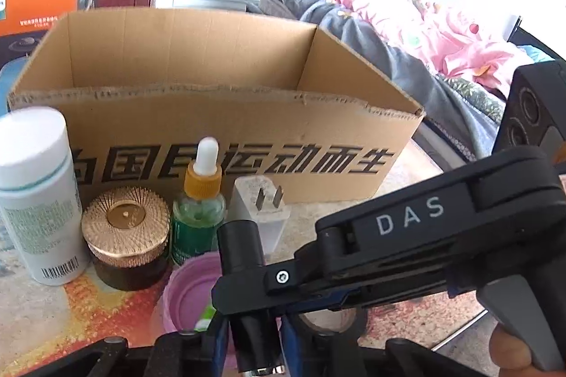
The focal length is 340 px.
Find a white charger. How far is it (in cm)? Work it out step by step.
Location: (258, 202)
Edges: (234, 184), (283, 230)
Apparent span = √((283 − 234)² + (230 − 184)²) = 67 px
Real span ≈ 4.6 cm
Depth = focal length × real span / apparent span = 340 × 4.6 / 67 = 23.3 cm
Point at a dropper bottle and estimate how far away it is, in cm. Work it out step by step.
Location: (200, 208)
Edges: (175, 200), (225, 201)
Apparent span = √((225 − 175)² + (201 − 200)²) = 50 px
Real span ≈ 3.1 cm
Depth = focal length × real span / apparent span = 340 × 3.1 / 50 = 21.1 cm
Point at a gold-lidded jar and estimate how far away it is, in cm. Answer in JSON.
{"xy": [124, 224], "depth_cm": 19.3}
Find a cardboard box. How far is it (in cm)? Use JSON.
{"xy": [296, 110], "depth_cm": 21.5}
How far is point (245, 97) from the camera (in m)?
0.197
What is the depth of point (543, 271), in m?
0.094
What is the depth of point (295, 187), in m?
0.284
